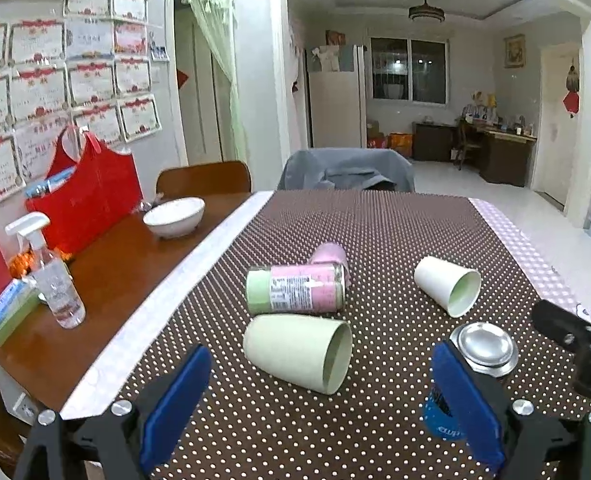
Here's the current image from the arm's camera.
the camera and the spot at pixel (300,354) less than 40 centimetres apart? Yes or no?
yes
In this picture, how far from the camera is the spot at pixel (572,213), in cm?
about 216.7 centimetres
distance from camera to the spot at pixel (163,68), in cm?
about 130.3 centimetres
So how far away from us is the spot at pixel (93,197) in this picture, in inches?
about 30.0 inches
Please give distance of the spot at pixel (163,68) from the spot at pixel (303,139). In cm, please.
about 226.1 centimetres
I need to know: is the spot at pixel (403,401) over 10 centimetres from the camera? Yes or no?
yes
